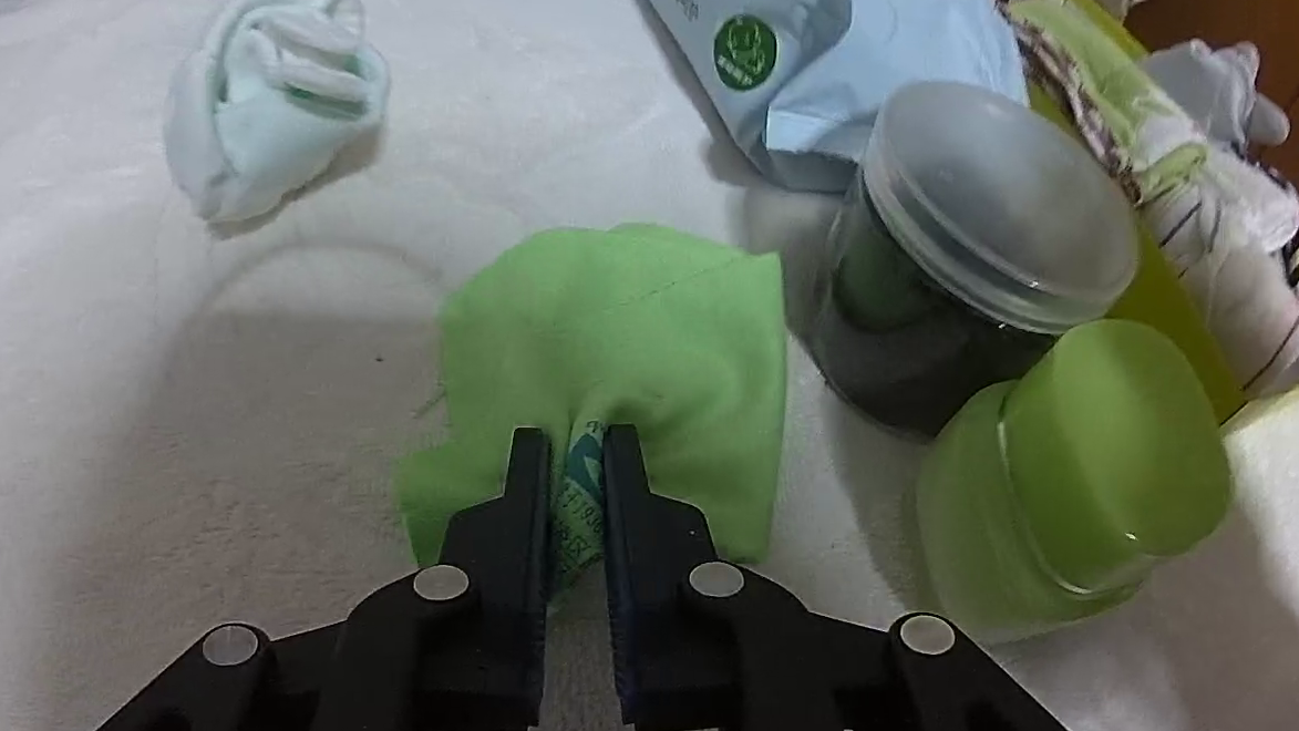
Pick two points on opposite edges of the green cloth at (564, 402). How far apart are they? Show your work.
Real span ≈ 7.5 cm
Edge pixels: (443, 383), (781, 436)
Span in pixels = √((781 - 443)² + (436 - 383)²) = 342 px
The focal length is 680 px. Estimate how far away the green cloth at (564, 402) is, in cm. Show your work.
Depth = focal length · real span / span in pixels = 680 · 7.5 / 342 = 14.9 cm
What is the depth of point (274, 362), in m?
0.147
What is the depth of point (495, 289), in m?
0.155
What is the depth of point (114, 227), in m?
0.169
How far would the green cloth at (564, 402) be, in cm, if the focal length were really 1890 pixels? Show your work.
Depth = focal length · real span / span in pixels = 1890 · 7.5 / 342 = 41.4 cm
